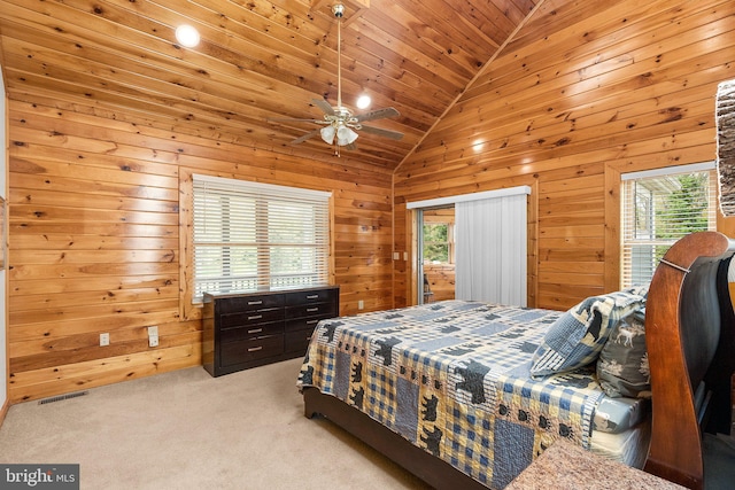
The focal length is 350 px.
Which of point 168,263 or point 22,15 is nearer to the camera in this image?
point 22,15

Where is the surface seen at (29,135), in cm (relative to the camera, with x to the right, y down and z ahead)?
(-286, -92, 299)

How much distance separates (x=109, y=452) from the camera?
223 centimetres

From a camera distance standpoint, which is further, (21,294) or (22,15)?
(21,294)

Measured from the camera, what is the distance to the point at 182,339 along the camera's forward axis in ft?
12.4

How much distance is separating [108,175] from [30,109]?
2.37 ft

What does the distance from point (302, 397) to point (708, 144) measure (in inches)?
157

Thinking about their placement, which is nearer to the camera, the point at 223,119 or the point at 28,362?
the point at 28,362

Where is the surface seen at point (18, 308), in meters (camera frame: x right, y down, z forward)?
(-2.89, 0.52, 2.94)

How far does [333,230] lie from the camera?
5035 millimetres

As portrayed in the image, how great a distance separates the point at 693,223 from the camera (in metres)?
3.05

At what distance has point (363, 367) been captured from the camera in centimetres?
219

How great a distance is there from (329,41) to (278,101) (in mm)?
851

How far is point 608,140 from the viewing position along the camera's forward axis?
3.47 m

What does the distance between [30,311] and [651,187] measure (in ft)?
18.3

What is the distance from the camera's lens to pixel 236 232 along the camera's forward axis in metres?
4.16

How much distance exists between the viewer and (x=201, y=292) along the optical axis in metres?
3.92

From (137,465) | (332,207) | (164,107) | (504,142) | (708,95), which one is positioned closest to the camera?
(137,465)

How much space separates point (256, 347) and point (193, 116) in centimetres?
253

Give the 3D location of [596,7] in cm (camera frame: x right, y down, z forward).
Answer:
(226, -234, 350)

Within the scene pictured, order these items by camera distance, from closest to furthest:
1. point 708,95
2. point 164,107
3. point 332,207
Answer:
point 708,95 → point 164,107 → point 332,207

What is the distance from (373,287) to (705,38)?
175 inches

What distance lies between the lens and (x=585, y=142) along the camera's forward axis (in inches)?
142
